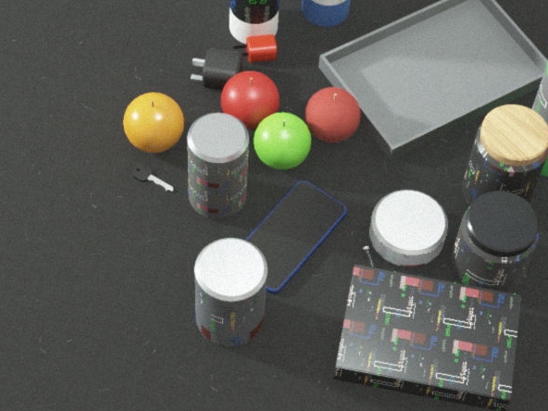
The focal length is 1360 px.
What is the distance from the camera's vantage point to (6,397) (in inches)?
55.60

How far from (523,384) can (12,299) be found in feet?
1.827

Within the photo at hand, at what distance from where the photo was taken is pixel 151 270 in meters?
1.500

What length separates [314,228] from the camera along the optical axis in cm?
152.8

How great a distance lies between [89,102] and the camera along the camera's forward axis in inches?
63.72

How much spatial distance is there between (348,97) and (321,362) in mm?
317

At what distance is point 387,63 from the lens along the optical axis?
65.53 inches

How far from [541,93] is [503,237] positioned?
0.597ft

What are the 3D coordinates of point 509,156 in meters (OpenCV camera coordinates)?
(0.251, -0.052, 1.452)

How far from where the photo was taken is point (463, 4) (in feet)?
5.644

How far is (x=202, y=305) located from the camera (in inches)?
55.20

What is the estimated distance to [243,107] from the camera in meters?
1.560

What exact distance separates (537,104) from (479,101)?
125 millimetres

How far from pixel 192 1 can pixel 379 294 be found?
0.483 metres

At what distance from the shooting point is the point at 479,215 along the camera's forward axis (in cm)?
144.4

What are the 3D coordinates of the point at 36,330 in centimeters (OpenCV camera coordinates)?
(-25.5, 13.5, 145.5)

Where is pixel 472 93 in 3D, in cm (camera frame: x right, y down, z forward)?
(24.0, -13.5, 164.5)
